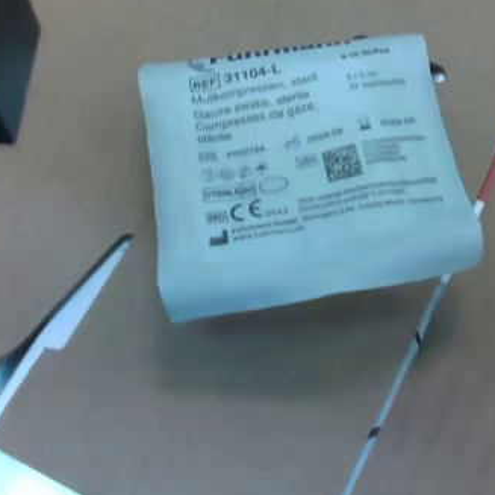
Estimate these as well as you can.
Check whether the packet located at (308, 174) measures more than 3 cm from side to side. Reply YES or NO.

YES

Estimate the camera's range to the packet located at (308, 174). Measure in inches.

Approximately 8.4 in

